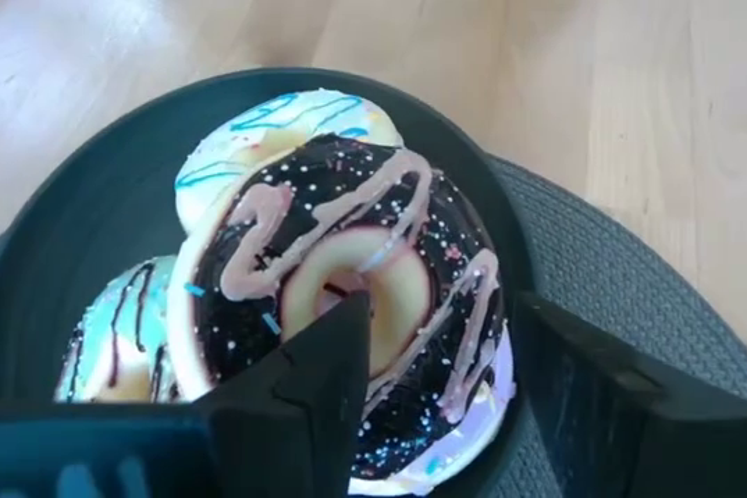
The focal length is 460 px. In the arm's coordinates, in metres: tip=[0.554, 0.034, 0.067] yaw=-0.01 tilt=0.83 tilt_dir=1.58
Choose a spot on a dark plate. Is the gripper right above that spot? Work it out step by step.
Dark plate: at (75, 206)
Where the gripper would land: (438, 325)
Error right in the image ≈ -0.135 m
Error up in the image ≈ 0.061 m
Image right, in the arm's axes = (cos(yaw), sin(yaw)) = (cos(-0.01), sin(-0.01)) = (1.000, -0.010)
Image up, in the arm's axes = (-sin(yaw), cos(yaw)) = (0.010, 1.000)
Move = error right × image right + error up × image up = -0.135 × (1.000, -0.010) + 0.061 × (0.010, 1.000) = (-0.134, 0.062) m
Goal = tip + move = (0.554, 0.034) + (-0.134, 0.062) = (0.420, 0.096) m
Distance to move = √((-0.134)² + 0.062²) = 0.148 m
Lined up (within 0.02 m)? 0.148 ≥ 0.02, so no
